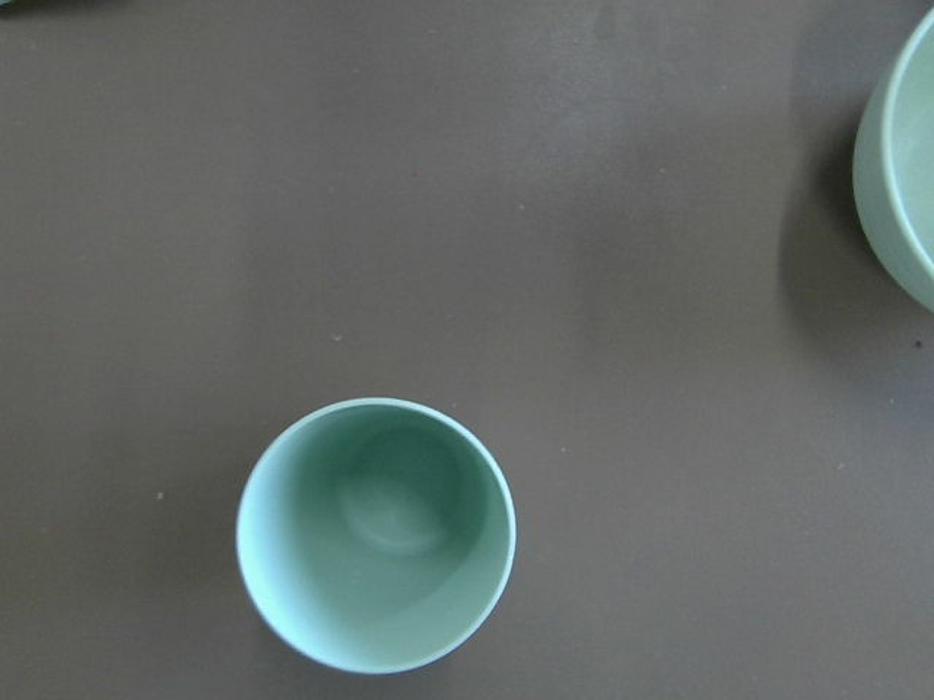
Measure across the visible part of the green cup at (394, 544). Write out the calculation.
Actual size ~ 8.0 cm
Opposite edges: (253, 474), (498, 597)
Size in pixels = sqrt((498 - 253)**2 + (597 - 474)**2) = 274 px
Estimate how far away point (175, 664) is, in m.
0.27
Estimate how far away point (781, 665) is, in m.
0.27
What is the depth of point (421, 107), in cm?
27.6
